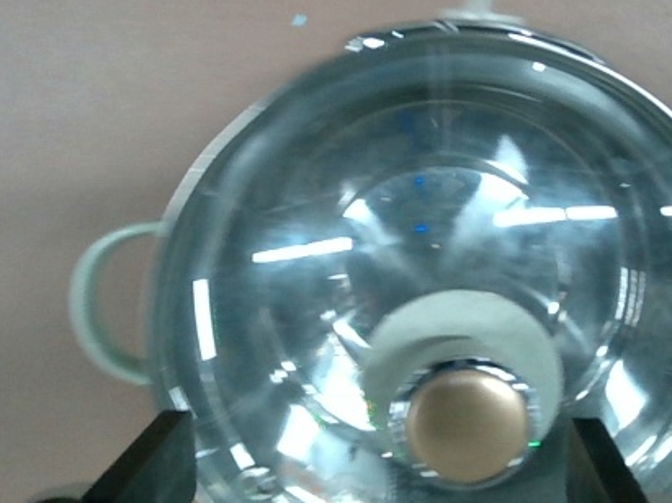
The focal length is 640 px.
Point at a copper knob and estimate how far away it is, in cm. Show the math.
Pixel: (468, 423)
Endpoints: (406, 426), (530, 426)
Size in pixels = 530 - 406 = 124 px
True size: about 3.7 cm
Depth = focal length * true size / size in pixels = 640 * 3.7 / 124 = 19.1 cm
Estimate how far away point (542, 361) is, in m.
0.22
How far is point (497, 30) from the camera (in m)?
0.24
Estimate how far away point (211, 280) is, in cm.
25.2
